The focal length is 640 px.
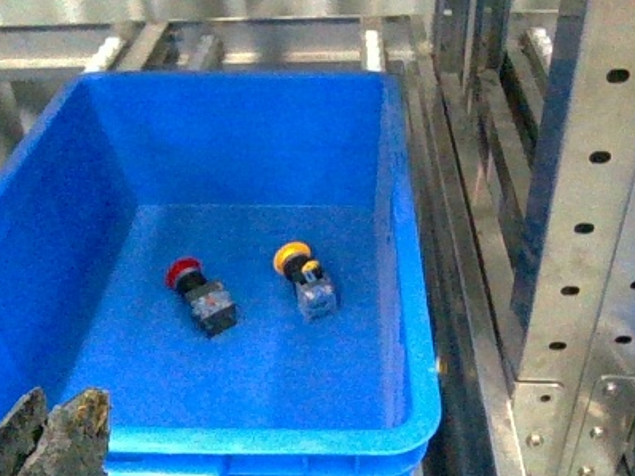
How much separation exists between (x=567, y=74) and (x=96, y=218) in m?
0.514

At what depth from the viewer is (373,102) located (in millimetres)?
705

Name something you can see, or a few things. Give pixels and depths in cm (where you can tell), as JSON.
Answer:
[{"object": "red button", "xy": [196, 296], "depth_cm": 59.8}, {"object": "crate", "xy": [136, 438]}]

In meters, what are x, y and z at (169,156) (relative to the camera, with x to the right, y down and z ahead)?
(-0.170, -0.093, 0.735)

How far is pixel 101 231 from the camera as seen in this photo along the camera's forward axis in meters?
0.687

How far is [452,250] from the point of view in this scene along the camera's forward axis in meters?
0.606

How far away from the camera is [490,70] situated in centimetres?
91.4

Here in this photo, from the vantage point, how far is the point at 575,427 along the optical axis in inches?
19.03

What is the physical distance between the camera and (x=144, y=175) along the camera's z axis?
749mm

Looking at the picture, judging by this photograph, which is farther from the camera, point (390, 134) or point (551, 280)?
point (390, 134)

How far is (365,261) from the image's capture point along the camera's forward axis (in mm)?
681

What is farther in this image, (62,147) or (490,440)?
(62,147)

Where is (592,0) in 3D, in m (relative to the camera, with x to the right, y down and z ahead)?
(0.125, -0.108, 0.290)

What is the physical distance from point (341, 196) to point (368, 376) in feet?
0.873

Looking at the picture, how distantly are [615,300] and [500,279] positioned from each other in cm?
18.1

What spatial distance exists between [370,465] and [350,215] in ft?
1.463

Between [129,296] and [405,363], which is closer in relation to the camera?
[405,363]

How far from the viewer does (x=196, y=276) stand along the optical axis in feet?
2.036
